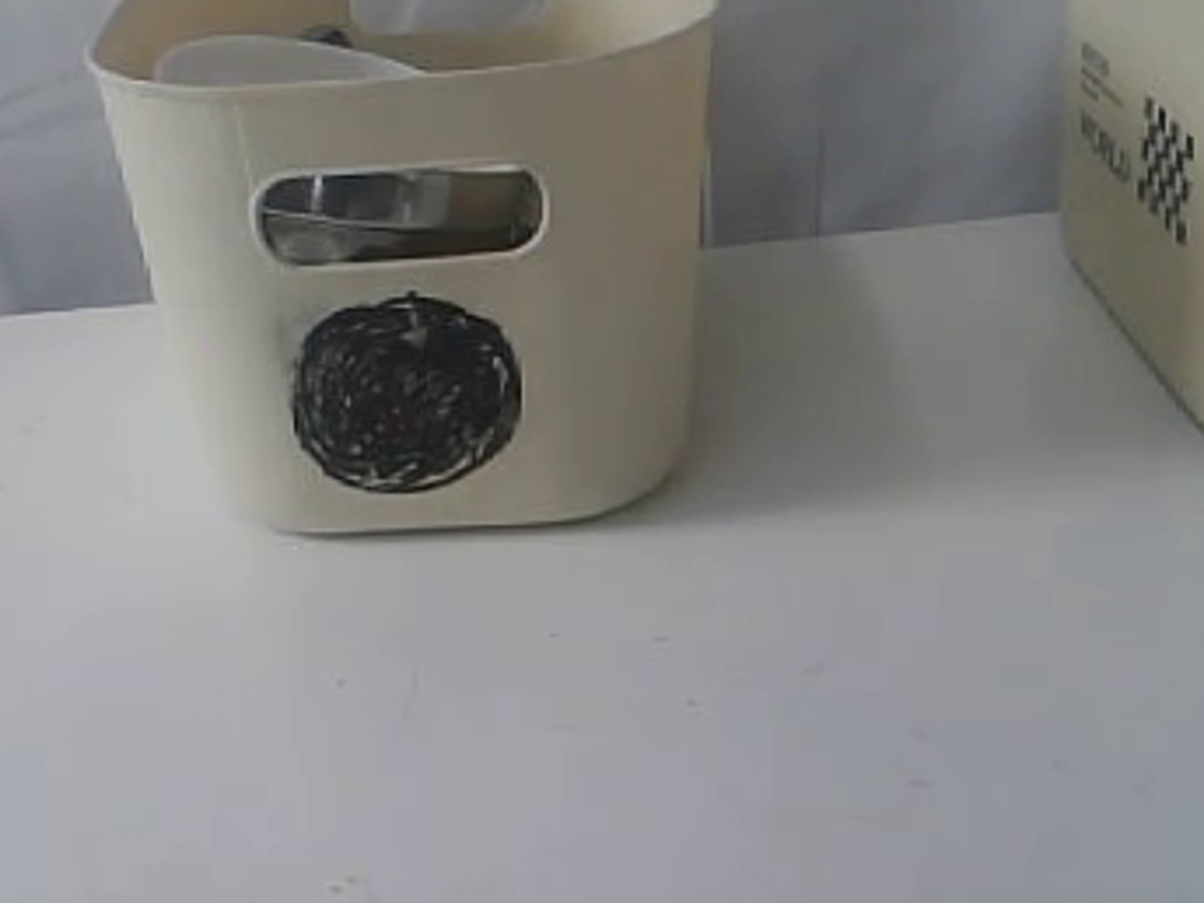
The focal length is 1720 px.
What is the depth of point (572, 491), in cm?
51.7
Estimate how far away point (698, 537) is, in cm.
51.5
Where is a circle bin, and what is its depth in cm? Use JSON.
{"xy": [439, 243], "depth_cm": 47.3}
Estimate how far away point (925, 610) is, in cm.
47.0
